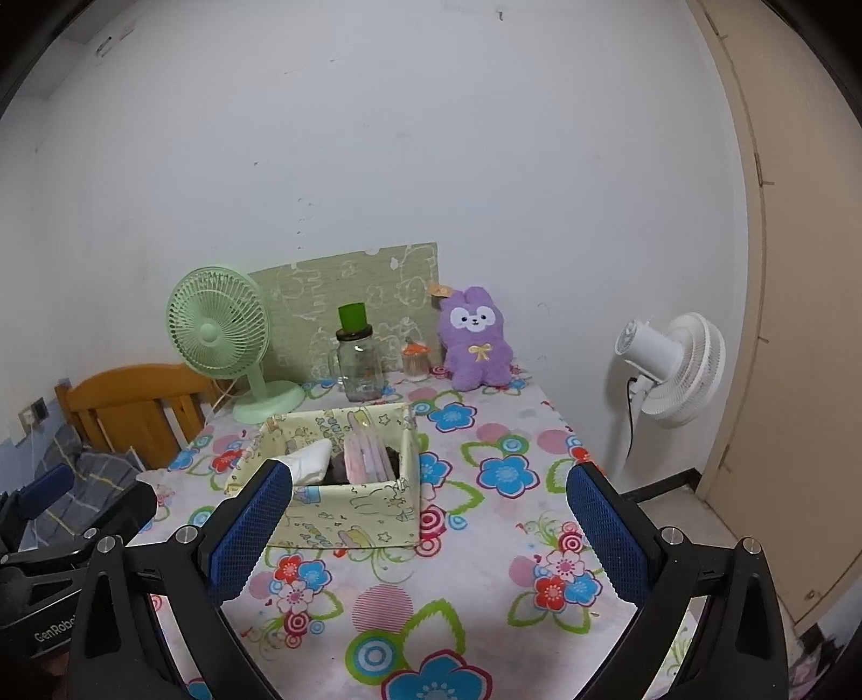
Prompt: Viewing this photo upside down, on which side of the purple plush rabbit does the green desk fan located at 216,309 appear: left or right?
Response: right

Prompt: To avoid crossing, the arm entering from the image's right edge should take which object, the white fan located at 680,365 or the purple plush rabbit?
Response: the white fan

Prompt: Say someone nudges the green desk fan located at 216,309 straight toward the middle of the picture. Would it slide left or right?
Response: right

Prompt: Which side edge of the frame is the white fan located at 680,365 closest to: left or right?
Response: right

